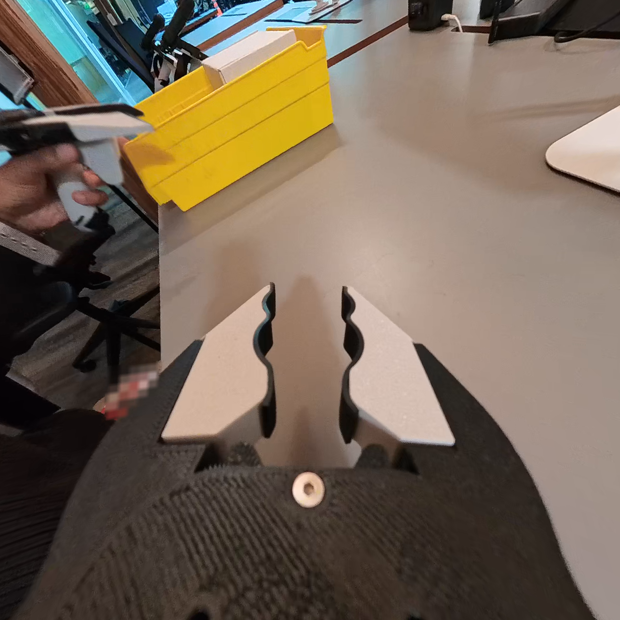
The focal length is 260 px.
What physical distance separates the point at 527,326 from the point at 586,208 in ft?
0.367

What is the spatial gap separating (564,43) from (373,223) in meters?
0.348

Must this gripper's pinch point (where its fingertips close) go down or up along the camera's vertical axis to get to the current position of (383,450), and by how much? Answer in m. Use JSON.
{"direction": "down", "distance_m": 0.047}

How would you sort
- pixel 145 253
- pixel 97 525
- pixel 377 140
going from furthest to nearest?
pixel 145 253
pixel 377 140
pixel 97 525

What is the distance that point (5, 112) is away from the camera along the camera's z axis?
0.790 ft

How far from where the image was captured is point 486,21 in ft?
1.380

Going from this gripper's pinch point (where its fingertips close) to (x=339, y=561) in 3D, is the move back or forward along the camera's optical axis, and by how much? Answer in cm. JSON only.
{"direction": "back", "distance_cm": 11.1}

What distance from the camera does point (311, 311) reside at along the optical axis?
0.217m

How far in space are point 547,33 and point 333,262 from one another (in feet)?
1.484

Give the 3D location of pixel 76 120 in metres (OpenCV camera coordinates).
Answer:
(-0.205, -0.166, 0.228)

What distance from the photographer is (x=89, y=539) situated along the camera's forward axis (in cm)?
4.7

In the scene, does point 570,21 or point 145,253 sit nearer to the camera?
point 570,21

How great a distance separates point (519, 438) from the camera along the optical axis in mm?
132

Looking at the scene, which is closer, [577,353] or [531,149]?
[577,353]

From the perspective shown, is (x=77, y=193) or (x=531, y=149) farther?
(x=77, y=193)

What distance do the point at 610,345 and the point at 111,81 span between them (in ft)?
23.556

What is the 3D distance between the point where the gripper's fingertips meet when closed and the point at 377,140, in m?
0.280

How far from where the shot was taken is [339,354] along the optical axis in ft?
0.618

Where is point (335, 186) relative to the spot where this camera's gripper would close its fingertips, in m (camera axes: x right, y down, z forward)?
(0.030, -0.130, 0.152)

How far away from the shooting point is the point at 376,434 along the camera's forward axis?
6.8 centimetres

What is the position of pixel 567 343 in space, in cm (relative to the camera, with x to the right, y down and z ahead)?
(14.6, 1.9, 14.7)

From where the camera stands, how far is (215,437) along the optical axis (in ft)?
0.205

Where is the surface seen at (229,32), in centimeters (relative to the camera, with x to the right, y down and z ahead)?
(-40.2, -138.2, 129.7)

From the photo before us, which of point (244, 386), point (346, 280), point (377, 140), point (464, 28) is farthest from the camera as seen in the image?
point (464, 28)

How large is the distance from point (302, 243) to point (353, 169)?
12.6 cm

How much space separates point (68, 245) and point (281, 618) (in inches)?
15.73

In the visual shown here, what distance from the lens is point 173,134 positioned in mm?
315
